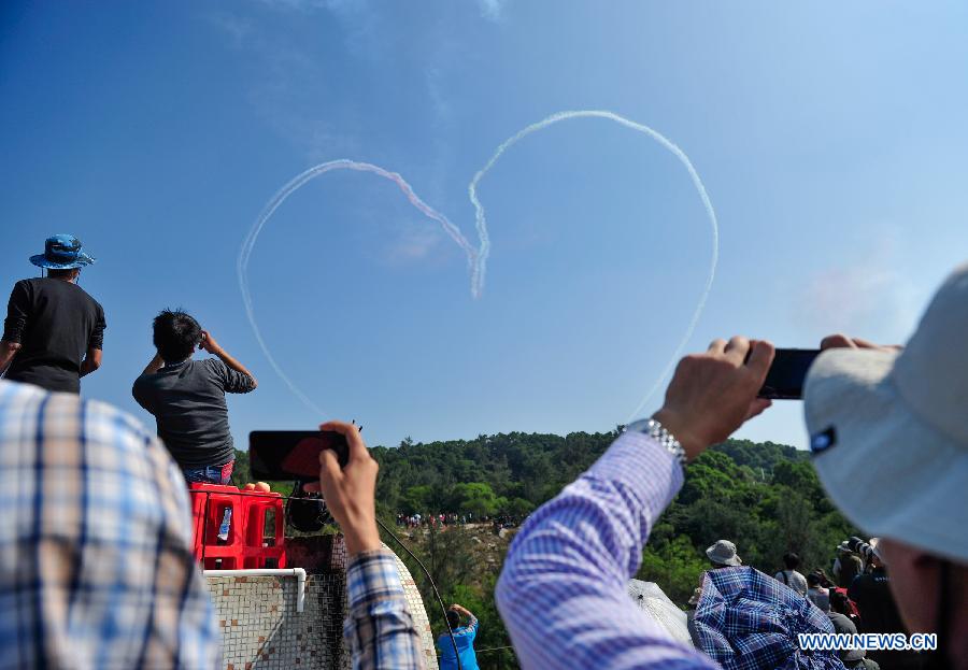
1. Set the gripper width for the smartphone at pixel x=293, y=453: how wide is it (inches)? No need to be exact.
Approximately 3 in
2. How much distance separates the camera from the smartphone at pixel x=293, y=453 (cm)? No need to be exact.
Approximately 122 cm
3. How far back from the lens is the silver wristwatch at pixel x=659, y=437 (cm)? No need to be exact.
Approximately 93 cm
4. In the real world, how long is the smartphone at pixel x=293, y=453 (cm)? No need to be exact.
Approximately 14 cm
